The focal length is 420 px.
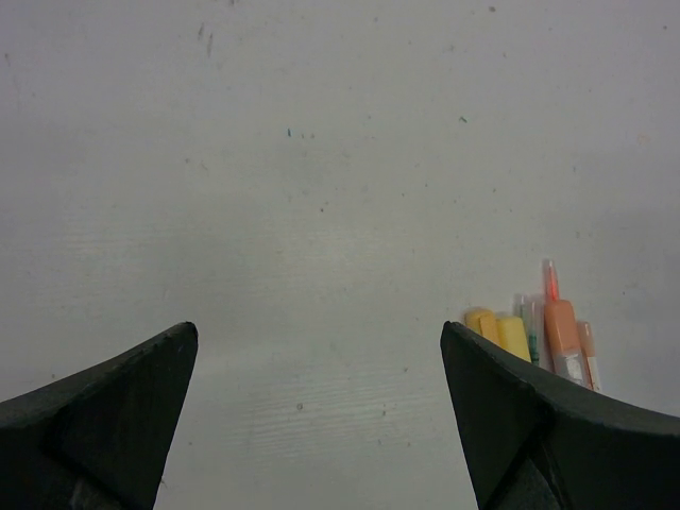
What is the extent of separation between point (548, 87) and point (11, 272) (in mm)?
469

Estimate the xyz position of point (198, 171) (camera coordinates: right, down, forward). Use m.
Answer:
(-0.104, -0.061, 0.289)

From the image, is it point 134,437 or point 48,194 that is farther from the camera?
point 48,194

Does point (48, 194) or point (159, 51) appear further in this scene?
point (159, 51)

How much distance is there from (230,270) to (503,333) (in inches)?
8.68

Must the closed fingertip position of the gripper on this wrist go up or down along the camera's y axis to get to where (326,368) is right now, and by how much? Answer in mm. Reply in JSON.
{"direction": "down", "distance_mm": 56}

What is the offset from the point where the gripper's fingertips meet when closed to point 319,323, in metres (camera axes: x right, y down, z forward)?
(-0.012, 0.023, 0.157)

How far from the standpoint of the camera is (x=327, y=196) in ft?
1.04

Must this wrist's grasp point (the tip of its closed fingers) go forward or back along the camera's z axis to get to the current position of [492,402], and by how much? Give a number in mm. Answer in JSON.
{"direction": "back", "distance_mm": 49}

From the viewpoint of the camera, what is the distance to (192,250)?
0.28 metres

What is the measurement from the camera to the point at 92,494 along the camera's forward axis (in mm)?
84

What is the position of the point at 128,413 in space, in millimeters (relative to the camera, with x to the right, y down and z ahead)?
(-52, 37, 97)

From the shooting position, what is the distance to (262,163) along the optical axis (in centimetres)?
30.5

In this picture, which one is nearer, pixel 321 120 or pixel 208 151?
pixel 208 151

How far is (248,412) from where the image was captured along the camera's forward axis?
0.28 meters

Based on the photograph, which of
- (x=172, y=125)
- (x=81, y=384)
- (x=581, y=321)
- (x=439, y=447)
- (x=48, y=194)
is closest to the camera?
(x=81, y=384)

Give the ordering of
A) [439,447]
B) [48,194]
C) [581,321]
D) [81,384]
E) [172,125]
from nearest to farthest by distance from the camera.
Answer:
[81,384]
[48,194]
[172,125]
[439,447]
[581,321]

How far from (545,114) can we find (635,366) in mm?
262

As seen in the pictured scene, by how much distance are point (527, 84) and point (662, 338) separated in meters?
0.29

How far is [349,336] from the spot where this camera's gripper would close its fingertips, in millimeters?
166

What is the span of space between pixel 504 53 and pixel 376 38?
133mm

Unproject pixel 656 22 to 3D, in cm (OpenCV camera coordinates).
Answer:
(35.8, -27.2, 47.5)

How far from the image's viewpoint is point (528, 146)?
390 mm

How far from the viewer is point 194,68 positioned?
297 mm

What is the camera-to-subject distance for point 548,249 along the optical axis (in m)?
0.38

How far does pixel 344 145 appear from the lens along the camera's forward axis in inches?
12.92

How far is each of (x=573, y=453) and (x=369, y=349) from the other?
9.91 inches
